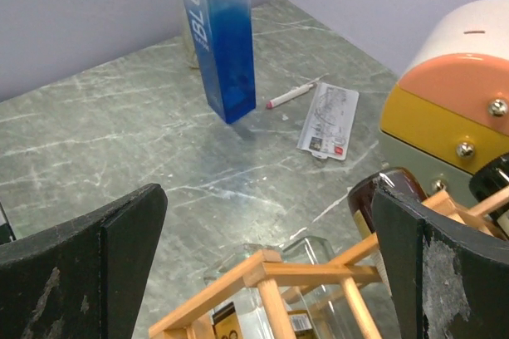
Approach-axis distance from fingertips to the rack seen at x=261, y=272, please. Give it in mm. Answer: 6 mm
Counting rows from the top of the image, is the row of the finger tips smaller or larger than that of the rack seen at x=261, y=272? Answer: smaller
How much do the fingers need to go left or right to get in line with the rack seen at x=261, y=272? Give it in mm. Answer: left by 7 mm
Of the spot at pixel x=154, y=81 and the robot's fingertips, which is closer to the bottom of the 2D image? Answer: the robot's fingertips
